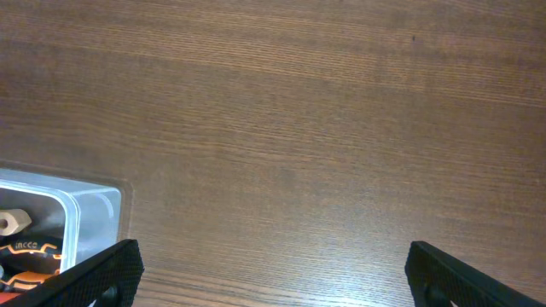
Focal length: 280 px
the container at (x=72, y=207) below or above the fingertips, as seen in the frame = above
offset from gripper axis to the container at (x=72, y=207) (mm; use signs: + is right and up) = -155, -57
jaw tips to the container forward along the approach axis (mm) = 105
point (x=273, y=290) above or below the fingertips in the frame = below
